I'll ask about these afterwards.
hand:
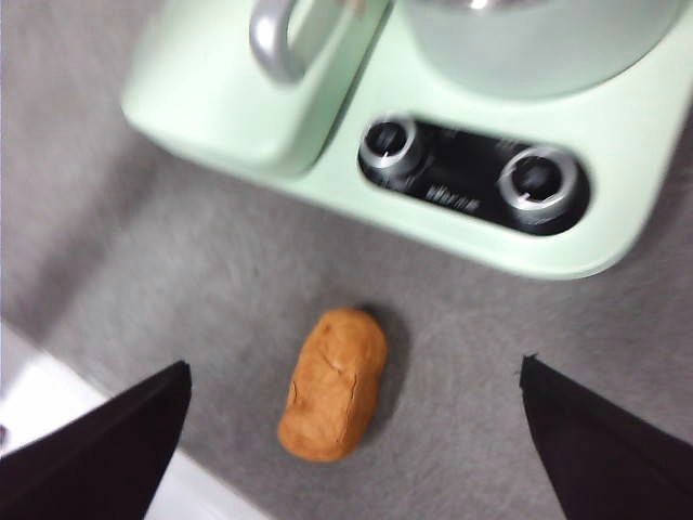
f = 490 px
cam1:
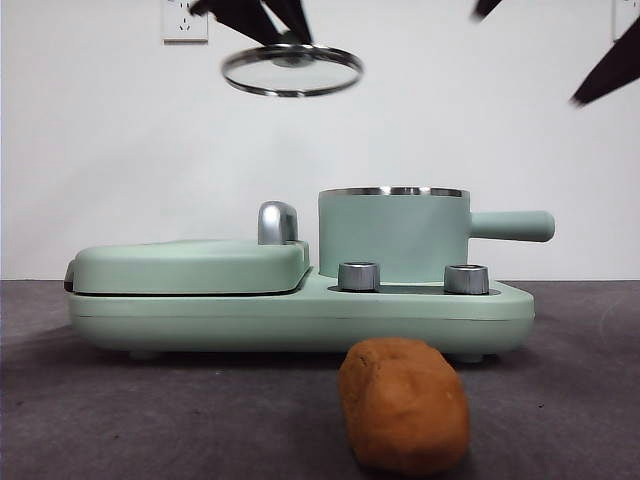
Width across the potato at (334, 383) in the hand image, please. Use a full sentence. The width of the potato at (334, 383) in the hand image is 2.2 inches.
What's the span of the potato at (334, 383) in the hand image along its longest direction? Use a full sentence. From one end to the other, the potato at (334, 383) in the hand image is roughly 3.6 inches.
